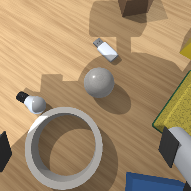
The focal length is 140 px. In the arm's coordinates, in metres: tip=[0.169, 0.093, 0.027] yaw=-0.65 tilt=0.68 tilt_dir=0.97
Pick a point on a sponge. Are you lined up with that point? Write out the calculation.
Sponge: pixel (190, 106)
Spot straight below the gripper: (87, 136)
Offset right in the image: about 0.116 m
Offset up in the image: about 0.031 m
Image right, in the arm's axes = (cos(yaw), sin(yaw)) = (cos(-0.65), sin(-0.65)) = (0.796, -0.605)
Image up, in the arm's axes = (-sin(yaw), cos(yaw)) = (0.605, 0.796)
Move = offset right * image right + offset up * image up = 0.116 * (0.796, -0.605) + 0.031 * (0.605, 0.796) = (0.111, -0.046) m
New position = tip + move = (0.169, 0.093) + (0.111, -0.046) = (0.280, 0.047) m
Length of the move = sqrt(0.111^2 + (-0.046)^2) = 0.120 m
Lined up (within 0.02 m)? 0.120 >= 0.02, so no
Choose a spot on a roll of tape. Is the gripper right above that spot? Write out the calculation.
Roll of tape: pixel (36, 160)
Spot straight below the gripper: (87, 136)
Offset right in the image: about -0.062 m
Offset up in the image: about -0.026 m
Image right, in the arm's axes = (cos(yaw), sin(yaw)) = (cos(-0.65), sin(-0.65)) = (0.796, -0.605)
Image up, in the arm's axes = (-sin(yaw), cos(yaw)) = (0.605, 0.796)
Move = offset right * image right + offset up * image up = -0.062 * (0.796, -0.605) + (-0.026) * (0.605, 0.796) = (-0.065, 0.017) m
New position = tip + move = (0.169, 0.093) + (-0.065, 0.017) = (0.104, 0.110) m
Length of the move = sqrt((-0.065)^2 + 0.017^2) = 0.067 m
Lined up (within 0.02 m)? 0.067 >= 0.02, so no
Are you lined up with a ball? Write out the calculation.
Ball: pixel (99, 82)
Spot straight below the gripper: (87, 136)
Offset right in the image: about 0.016 m
Offset up in the image: about 0.061 m
Image right, in the arm's axes = (cos(yaw), sin(yaw)) = (cos(-0.65), sin(-0.65)) = (0.796, -0.605)
Image up, in the arm's axes = (-sin(yaw), cos(yaw)) = (0.605, 0.796)
Move = offset right * image right + offset up * image up = 0.016 * (0.796, -0.605) + 0.061 * (0.605, 0.796) = (0.050, 0.039) m
New position = tip + move = (0.169, 0.093) + (0.050, 0.039) = (0.219, 0.132) m
Length of the move = sqrt(0.050^2 + 0.039^2) = 0.063 m
Lined up (within 0.02 m)? 0.063 >= 0.02, so no
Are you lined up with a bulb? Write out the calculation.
Bulb: pixel (32, 102)
Spot straight below the gripper: (87, 136)
Offset right in the image: about -0.068 m
Offset up in the image: about 0.044 m
Image right, in the arm's axes = (cos(yaw), sin(yaw)) = (cos(-0.65), sin(-0.65)) = (0.796, -0.605)
Image up, in the arm's axes = (-sin(yaw), cos(yaw)) = (0.605, 0.796)
Move = offset right * image right + offset up * image up = -0.068 * (0.796, -0.605) + 0.044 * (0.605, 0.796) = (-0.028, 0.076) m
New position = tip + move = (0.169, 0.093) + (-0.028, 0.076) = (0.141, 0.169) m
Length of the move = sqrt((-0.028)^2 + 0.076^2) = 0.081 m
Lined up (within 0.02 m)? 0.081 >= 0.02, so no
